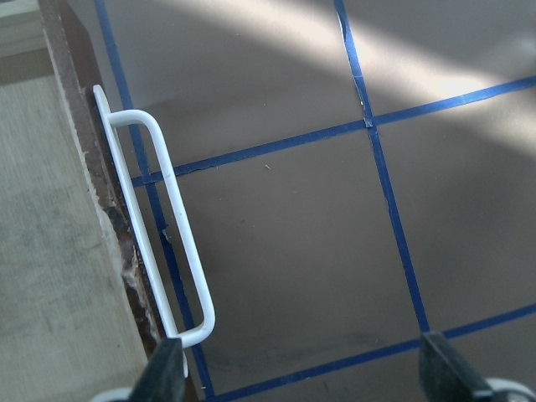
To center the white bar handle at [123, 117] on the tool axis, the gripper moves 10.7 cm to the left and 10.3 cm up.
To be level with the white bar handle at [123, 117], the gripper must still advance 10.1 cm.
